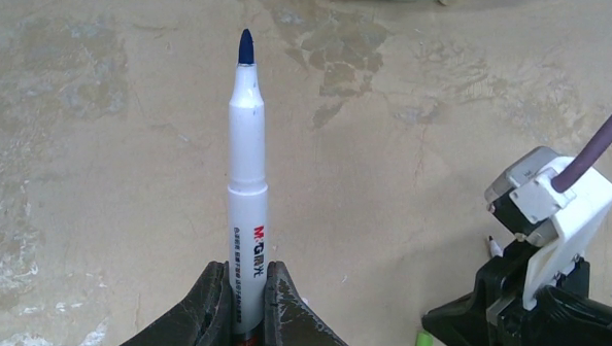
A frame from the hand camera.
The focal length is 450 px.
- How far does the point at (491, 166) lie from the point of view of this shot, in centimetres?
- about 41.3 cm
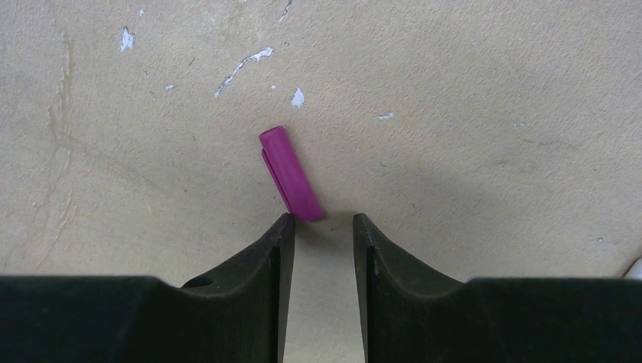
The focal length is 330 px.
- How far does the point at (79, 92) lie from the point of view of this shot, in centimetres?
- about 13.5 cm
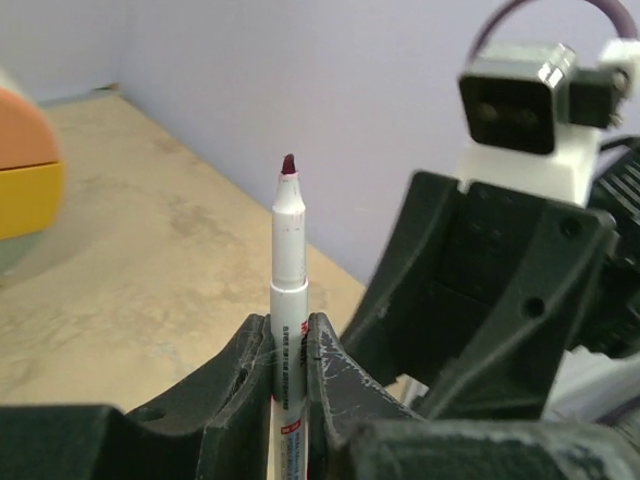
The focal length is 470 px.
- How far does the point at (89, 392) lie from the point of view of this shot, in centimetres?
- about 45.9 cm
